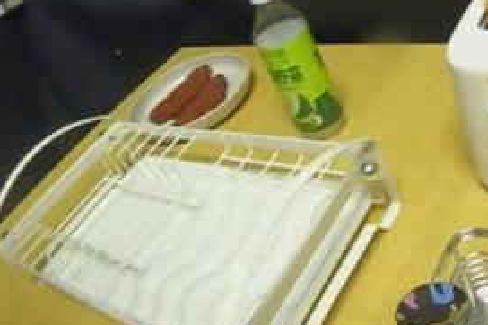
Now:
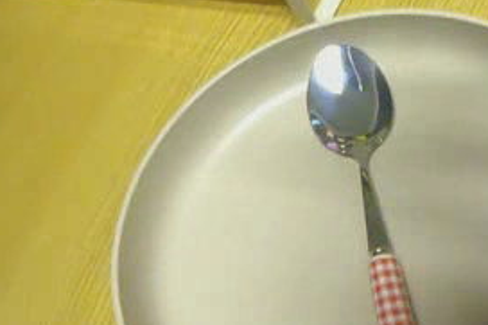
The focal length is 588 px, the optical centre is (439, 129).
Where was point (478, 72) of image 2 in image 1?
out of view
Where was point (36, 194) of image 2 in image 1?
out of view
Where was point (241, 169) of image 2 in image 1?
out of view
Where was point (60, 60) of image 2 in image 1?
out of view
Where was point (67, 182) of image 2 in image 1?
out of view
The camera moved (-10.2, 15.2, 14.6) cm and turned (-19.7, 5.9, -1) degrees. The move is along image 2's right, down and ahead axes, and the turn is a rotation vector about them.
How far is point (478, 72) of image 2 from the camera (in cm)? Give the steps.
Same point in image 1: out of view, so can't triangulate
Depth by eye ≈ 23.7 cm
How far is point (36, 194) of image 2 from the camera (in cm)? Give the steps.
Same point in image 1: out of view, so can't triangulate
Depth by eye ≈ 26.6 cm
